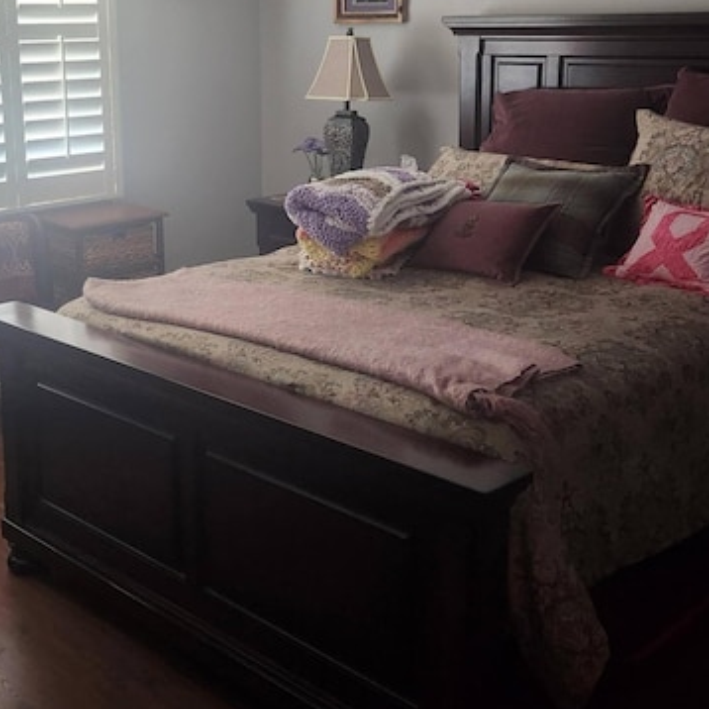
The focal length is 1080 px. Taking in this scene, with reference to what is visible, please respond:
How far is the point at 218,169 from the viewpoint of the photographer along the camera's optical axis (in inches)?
195

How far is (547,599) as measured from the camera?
195 cm

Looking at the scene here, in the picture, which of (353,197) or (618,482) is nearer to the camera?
(618,482)

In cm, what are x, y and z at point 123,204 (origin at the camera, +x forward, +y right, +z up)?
(446, -97, 63)

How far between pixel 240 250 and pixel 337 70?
125cm

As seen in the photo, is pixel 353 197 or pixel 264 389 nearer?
pixel 264 389

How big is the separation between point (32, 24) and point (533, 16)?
1.91 meters

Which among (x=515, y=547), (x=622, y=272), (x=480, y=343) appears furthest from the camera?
(x=622, y=272)

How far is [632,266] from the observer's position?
3.00m

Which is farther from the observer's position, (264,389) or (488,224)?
(488,224)

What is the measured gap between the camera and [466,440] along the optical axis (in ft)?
6.60

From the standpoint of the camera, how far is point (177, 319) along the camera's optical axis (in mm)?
2602

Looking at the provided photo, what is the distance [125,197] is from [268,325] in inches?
89.6

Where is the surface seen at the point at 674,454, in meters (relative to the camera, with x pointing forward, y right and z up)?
(2.40, 0.67, -0.21)

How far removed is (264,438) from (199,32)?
3.02 m

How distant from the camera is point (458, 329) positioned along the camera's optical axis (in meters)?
2.48

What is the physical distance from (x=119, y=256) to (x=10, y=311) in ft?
4.41

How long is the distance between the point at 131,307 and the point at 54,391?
0.93ft

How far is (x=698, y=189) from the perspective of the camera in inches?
122

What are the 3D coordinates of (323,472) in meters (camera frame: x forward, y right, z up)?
(2.11, -0.06, -0.22)

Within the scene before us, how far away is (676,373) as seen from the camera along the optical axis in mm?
2419

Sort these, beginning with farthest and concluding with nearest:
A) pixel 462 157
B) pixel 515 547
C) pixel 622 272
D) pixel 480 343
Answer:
pixel 462 157 → pixel 622 272 → pixel 480 343 → pixel 515 547

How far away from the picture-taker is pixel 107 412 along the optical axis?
2.55 m
